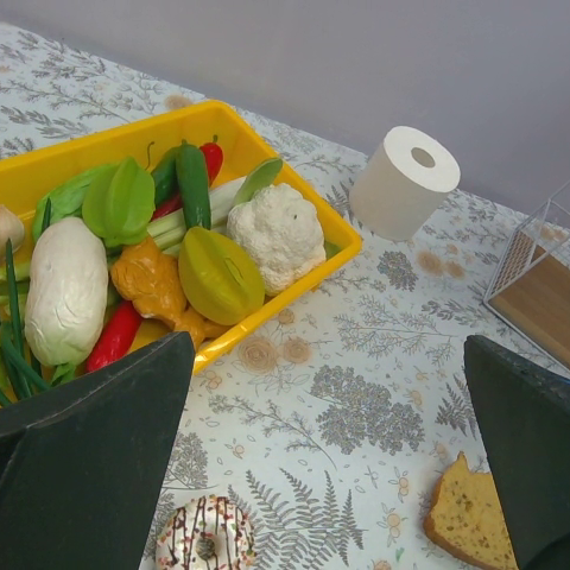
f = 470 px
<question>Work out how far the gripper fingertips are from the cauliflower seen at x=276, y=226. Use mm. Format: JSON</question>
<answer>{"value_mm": 302}</answer>
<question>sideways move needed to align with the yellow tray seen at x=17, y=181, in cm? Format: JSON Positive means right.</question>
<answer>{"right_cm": -27}</answer>
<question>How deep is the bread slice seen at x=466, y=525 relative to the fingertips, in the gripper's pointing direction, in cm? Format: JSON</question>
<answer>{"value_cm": 2}</answer>
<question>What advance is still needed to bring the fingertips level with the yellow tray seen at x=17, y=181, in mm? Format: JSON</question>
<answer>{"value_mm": 243}</answer>
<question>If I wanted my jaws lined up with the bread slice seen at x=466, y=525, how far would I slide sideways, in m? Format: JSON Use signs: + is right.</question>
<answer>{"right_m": 0.12}</answer>
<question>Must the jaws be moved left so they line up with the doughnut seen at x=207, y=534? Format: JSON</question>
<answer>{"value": true}</answer>
